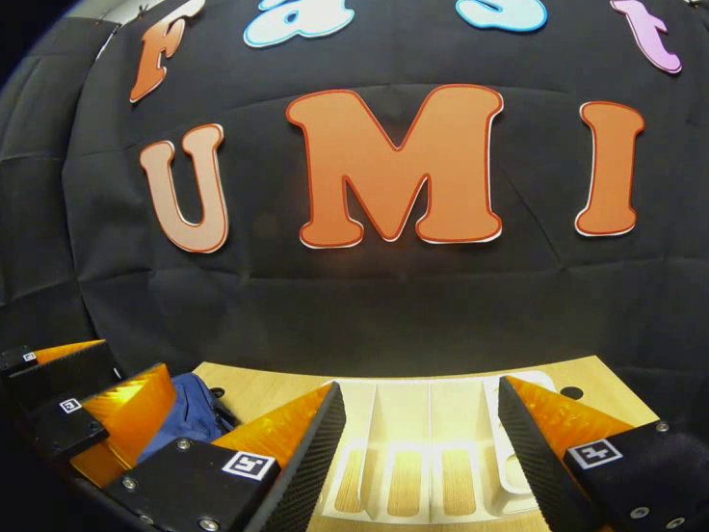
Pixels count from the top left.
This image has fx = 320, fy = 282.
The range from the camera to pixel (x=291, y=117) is 0.48 meters.
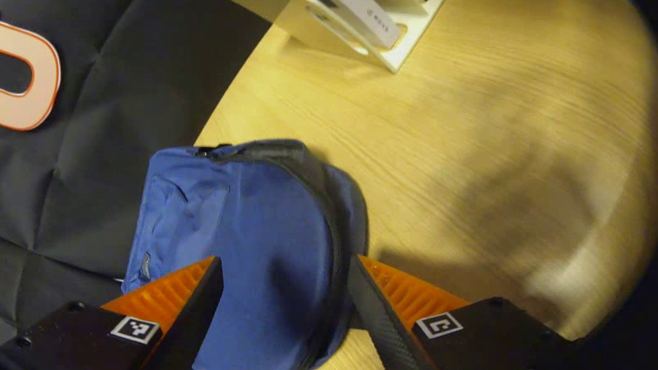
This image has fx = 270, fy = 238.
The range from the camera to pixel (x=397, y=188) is 0.24 meters.
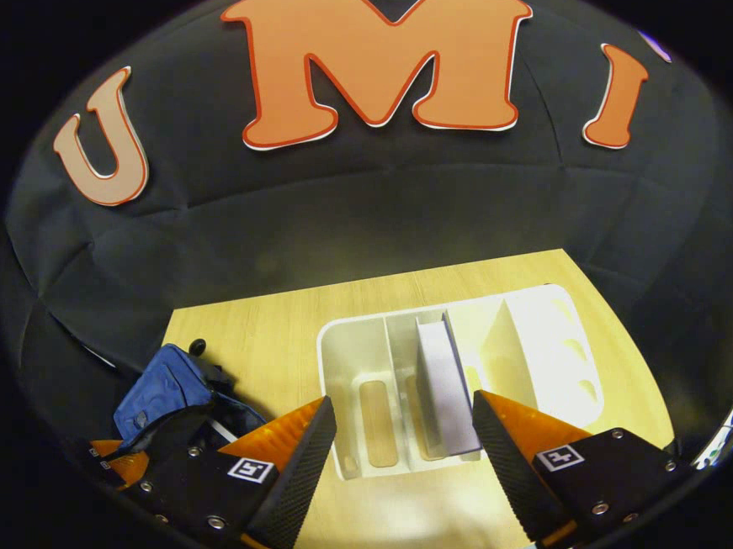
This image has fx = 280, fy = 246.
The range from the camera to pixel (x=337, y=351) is 0.36 meters.
